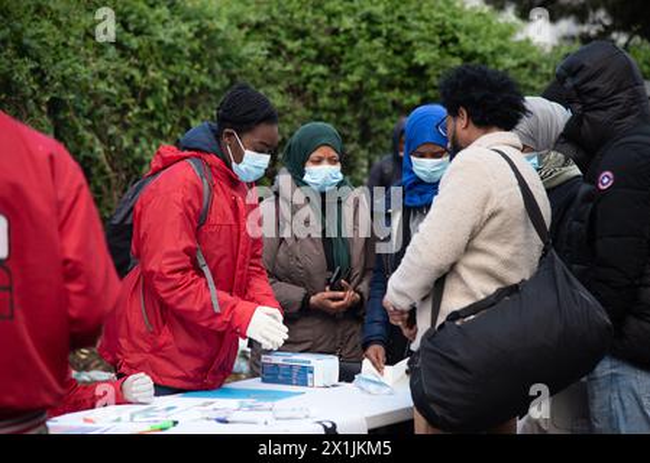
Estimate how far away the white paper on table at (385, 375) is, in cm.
418.2
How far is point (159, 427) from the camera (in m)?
3.307
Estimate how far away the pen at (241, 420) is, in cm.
343.9
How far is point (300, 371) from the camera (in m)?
4.199
